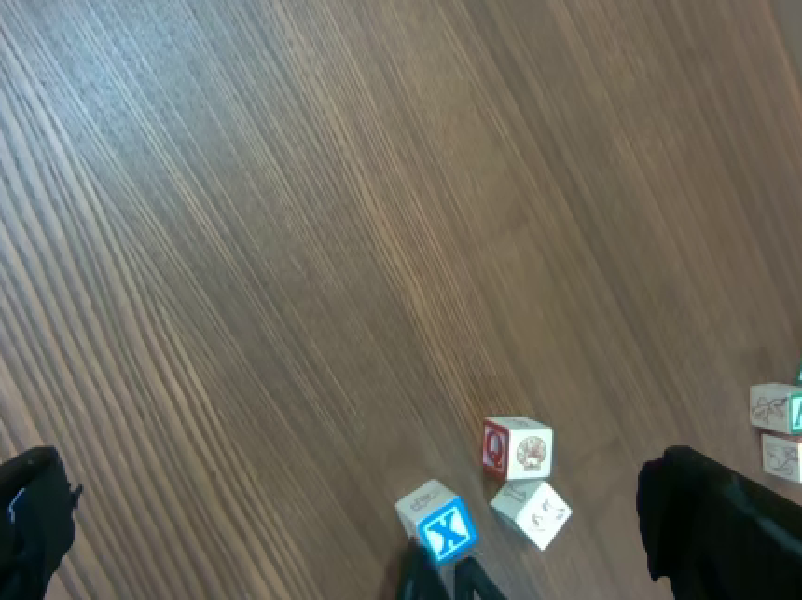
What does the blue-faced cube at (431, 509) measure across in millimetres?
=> 31
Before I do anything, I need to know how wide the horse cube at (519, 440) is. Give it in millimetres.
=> 39
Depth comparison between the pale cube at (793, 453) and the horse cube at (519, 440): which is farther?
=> pale cube
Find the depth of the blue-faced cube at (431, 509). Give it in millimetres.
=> 335
